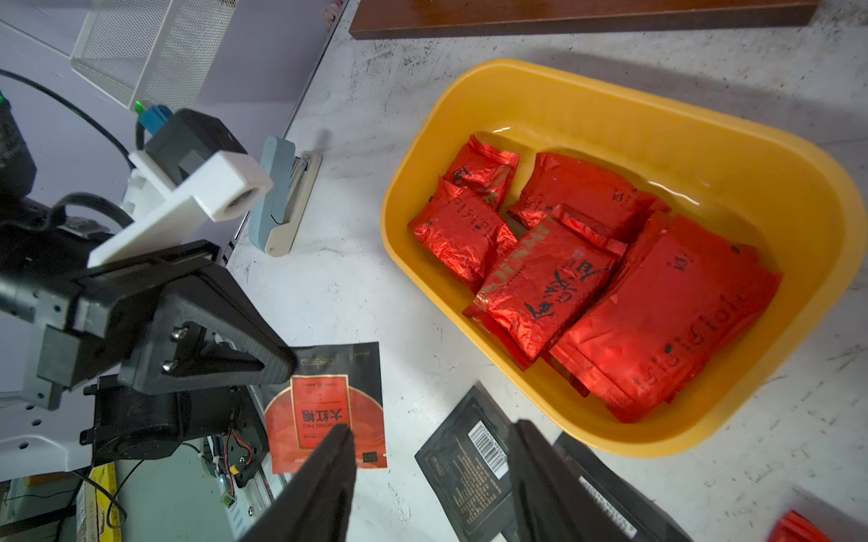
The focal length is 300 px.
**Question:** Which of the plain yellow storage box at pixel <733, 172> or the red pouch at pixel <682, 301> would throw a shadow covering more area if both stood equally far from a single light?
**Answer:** The plain yellow storage box.

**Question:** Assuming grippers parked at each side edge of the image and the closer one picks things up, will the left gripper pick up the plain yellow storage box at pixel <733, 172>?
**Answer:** No.

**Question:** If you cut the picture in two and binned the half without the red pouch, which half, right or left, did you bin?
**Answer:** Left.

